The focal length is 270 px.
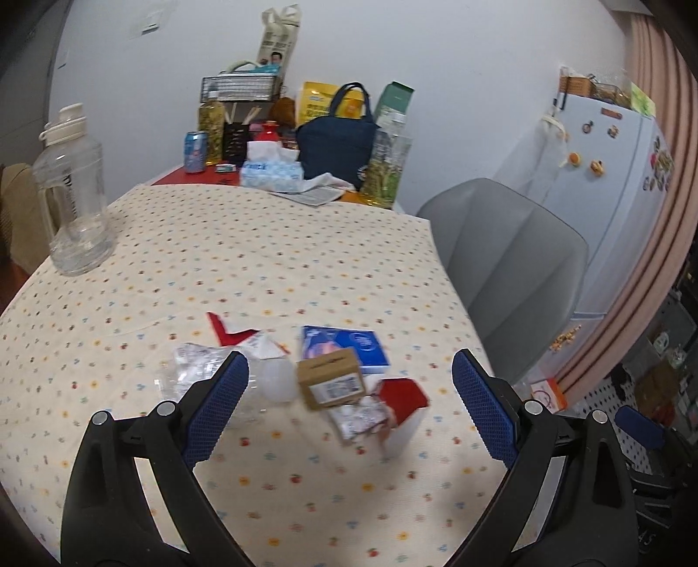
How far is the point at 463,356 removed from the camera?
0.102 metres

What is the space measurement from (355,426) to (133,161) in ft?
4.228

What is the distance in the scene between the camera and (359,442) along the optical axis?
18.4 cm

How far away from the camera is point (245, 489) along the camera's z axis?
0.133 metres

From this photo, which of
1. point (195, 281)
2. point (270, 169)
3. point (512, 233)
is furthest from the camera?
point (512, 233)

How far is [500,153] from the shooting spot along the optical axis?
3.100 feet

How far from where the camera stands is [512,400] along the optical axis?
2.80 inches

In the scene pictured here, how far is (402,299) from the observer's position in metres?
0.348

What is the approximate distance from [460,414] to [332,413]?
0.427 feet

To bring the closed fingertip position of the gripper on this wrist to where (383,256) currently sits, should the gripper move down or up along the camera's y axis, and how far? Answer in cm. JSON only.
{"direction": "up", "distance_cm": 7.2}

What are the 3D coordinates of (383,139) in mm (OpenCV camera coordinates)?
(78, -315, 544)

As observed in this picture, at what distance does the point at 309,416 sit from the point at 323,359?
5.2 centimetres

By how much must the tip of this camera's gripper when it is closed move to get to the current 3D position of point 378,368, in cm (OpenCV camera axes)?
(2.6, 4.2, 9.2)

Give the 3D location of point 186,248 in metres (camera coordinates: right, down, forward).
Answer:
(-0.232, -0.044, 0.332)

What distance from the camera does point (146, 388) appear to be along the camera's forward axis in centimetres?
16.6

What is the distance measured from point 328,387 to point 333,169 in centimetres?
58.3

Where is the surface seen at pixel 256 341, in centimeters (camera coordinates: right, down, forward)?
(-8.4, 5.7, 23.2)

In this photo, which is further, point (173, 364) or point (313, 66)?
point (313, 66)

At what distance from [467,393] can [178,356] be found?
0.677 ft

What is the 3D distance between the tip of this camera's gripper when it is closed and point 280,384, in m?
0.070

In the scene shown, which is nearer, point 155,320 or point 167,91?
point 155,320

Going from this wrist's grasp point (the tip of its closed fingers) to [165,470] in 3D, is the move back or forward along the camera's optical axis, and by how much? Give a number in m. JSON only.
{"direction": "back", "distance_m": 0.091}

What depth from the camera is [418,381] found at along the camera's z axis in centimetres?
24.6

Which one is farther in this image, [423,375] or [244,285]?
[244,285]

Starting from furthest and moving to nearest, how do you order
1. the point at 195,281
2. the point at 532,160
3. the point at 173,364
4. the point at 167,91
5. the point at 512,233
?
the point at 532,160
the point at 167,91
the point at 512,233
the point at 195,281
the point at 173,364

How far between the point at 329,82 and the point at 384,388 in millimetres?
981

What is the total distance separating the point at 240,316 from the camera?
262mm
